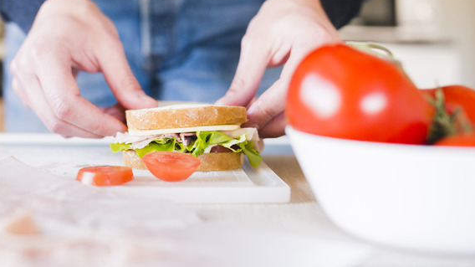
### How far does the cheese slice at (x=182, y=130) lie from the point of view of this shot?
22.7in

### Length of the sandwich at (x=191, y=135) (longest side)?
4.7in

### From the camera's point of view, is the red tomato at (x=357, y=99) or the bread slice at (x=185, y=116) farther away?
the bread slice

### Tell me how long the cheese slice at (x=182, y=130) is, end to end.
3.7in

